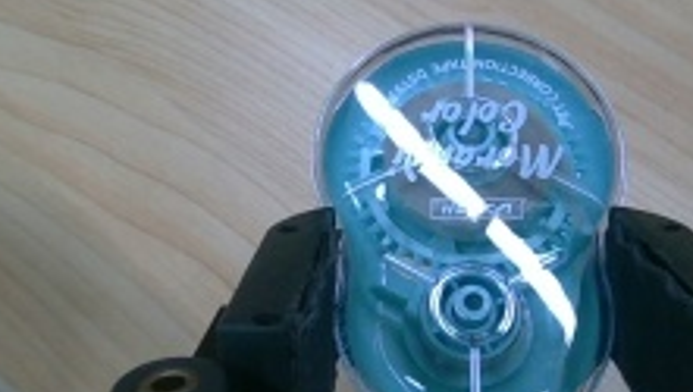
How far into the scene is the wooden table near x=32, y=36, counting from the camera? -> 9.7 inches.
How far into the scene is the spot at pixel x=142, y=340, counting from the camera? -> 7.4 inches.
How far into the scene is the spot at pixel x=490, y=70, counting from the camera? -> 4.3 inches.
